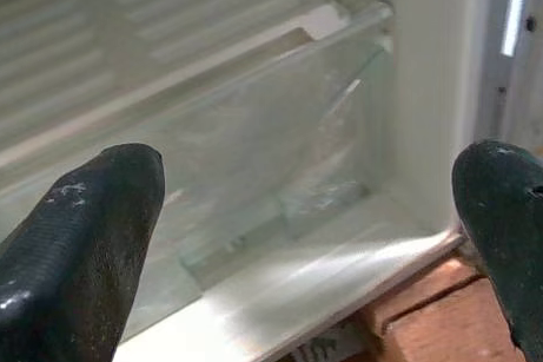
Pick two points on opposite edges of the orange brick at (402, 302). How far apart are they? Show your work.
Real size ~ 12.1 cm
Endpoints: (367, 325), (466, 263)
Size in the image = sqrt((466 - 367)**2 + (325 - 263)**2) = 117 px
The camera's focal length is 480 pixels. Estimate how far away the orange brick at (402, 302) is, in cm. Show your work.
Distance from the camera = focal length * real size / size in the image = 480 * 12.1 / 117 = 49.6 cm
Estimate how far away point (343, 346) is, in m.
0.632
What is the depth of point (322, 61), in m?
0.368
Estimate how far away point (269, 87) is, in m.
0.359
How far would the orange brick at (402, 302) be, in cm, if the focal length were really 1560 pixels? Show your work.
Distance from the camera = focal length * real size / size in the image = 1560 * 12.1 / 117 = 161.3 cm
